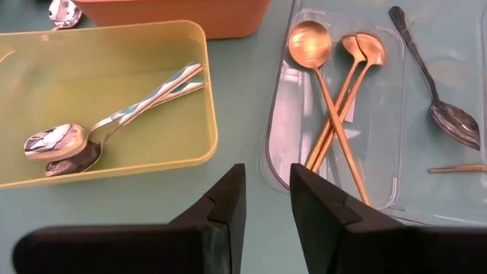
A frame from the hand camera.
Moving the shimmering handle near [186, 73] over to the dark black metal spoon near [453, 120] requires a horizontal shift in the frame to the right.
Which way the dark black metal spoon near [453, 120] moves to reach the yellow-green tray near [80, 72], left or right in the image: left.
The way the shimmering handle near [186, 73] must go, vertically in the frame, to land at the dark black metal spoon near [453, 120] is down.
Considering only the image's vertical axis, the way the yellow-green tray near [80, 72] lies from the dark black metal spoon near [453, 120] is up.
